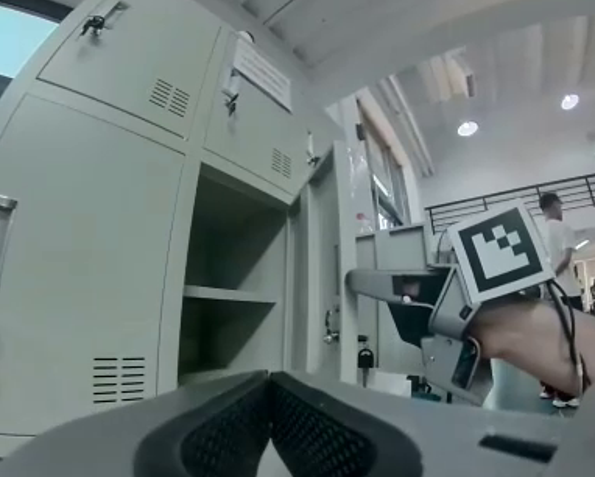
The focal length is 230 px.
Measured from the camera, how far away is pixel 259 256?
61.5cm

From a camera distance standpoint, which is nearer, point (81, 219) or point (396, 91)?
point (81, 219)

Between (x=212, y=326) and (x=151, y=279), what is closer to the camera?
(x=151, y=279)

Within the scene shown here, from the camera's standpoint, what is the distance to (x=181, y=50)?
38.7cm

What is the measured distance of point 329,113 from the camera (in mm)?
2183

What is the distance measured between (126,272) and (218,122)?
0.336 metres

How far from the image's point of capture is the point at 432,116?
5.299m

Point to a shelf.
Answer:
(232, 293)

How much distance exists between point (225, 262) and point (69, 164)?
514 millimetres

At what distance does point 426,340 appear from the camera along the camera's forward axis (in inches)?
7.77

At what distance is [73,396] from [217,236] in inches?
23.68

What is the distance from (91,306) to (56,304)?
0.041 m

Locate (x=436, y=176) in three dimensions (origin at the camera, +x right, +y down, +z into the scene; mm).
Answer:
(4153, -1860, 6573)

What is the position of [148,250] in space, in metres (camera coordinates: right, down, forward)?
(-0.203, 0.014, 0.285)

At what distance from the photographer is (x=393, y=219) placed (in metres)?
4.877

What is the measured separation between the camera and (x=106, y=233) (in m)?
0.243

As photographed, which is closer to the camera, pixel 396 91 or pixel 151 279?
pixel 151 279

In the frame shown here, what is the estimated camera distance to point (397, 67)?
4.693 ft
